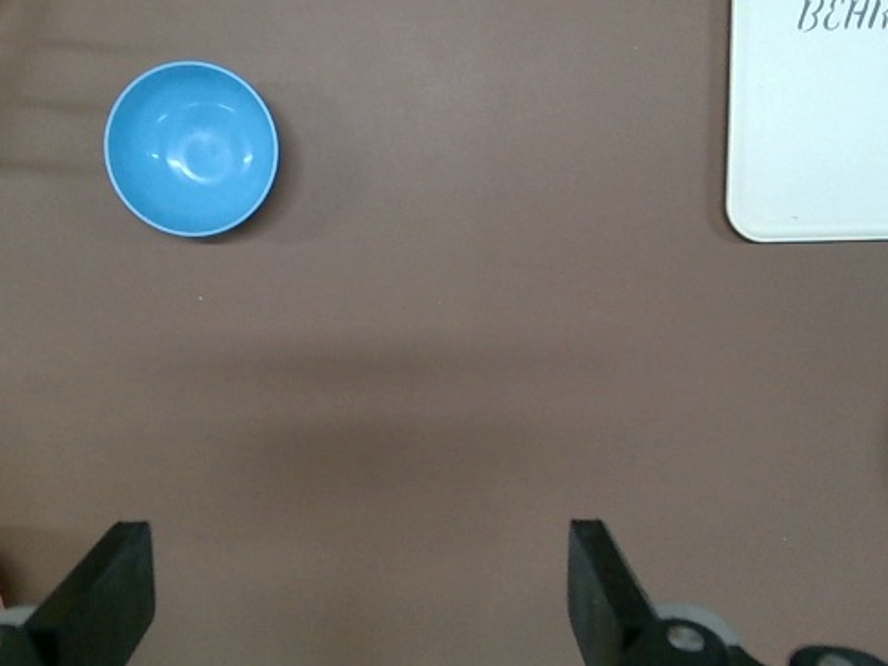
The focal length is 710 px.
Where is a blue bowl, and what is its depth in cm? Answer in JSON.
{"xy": [190, 142], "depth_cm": 57.8}
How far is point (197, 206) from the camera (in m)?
0.579
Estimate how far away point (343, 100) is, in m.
0.592
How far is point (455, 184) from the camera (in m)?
0.602
